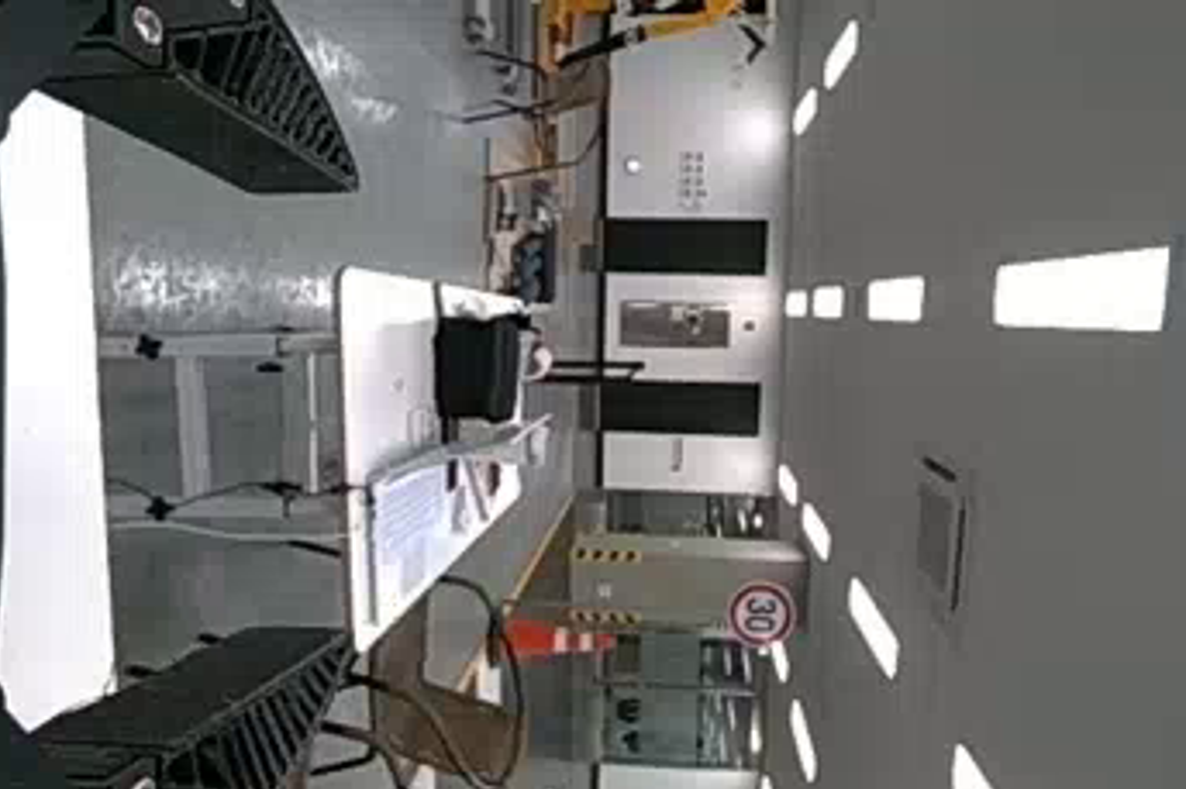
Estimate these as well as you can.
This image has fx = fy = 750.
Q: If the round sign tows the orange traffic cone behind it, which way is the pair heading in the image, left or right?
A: Right
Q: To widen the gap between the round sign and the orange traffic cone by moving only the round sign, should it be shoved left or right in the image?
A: Right
